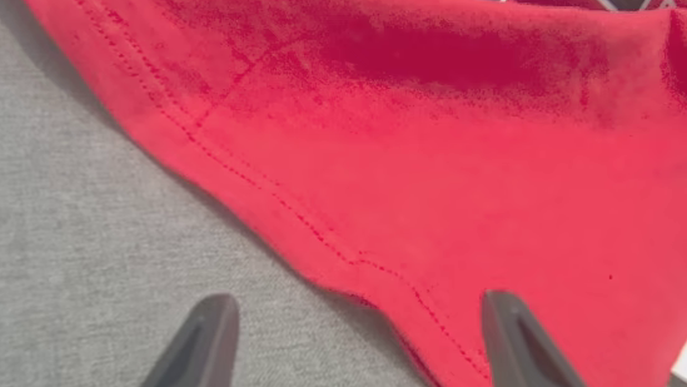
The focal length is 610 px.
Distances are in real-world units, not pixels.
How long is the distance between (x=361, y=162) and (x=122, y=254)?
7.6cm

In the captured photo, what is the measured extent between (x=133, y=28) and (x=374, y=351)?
4.79 inches

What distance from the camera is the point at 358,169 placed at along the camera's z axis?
19.3 centimetres

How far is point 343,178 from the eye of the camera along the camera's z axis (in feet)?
0.619

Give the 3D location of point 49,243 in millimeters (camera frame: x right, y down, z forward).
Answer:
(-73, 13, 155)

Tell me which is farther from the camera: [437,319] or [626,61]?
[626,61]

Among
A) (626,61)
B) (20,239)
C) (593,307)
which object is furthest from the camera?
(626,61)

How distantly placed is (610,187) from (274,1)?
12.9 centimetres

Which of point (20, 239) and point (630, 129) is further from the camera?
point (630, 129)

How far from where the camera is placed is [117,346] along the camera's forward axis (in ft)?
0.462

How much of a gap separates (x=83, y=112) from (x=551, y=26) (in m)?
0.150

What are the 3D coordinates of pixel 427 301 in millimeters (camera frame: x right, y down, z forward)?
(23, 29, 165)

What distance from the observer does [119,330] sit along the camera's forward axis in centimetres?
14.4

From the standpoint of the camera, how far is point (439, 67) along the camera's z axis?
208 mm

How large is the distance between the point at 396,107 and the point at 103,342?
0.381 feet

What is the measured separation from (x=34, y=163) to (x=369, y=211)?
0.304ft

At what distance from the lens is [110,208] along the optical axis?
6.52 inches

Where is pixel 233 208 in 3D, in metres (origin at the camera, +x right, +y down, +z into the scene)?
(-0.030, 0.004, 0.173)

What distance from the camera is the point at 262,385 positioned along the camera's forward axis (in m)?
0.143

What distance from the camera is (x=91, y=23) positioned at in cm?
19.4

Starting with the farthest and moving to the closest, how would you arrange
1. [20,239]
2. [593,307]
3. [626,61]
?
[626,61] > [593,307] > [20,239]

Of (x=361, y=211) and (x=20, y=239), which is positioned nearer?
(x=20, y=239)

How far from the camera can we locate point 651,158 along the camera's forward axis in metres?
0.227
